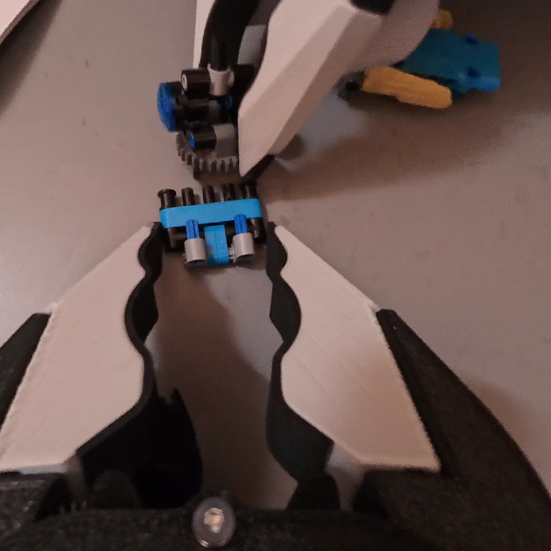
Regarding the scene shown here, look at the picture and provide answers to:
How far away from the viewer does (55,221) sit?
0.14 m

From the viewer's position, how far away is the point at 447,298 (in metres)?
0.17

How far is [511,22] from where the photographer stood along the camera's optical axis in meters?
0.20

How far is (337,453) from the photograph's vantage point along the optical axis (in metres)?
0.07

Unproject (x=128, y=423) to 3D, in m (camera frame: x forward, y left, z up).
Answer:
(0.066, 0.026, -0.025)

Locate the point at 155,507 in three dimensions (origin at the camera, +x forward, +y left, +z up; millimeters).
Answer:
(131, 42, -78)

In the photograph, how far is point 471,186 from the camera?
0.596ft

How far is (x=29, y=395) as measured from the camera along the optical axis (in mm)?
67

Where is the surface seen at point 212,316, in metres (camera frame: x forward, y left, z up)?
(0.148, 0.025, -0.015)

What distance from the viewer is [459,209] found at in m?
0.18

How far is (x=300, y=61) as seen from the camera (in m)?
0.11

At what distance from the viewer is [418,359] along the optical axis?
86mm
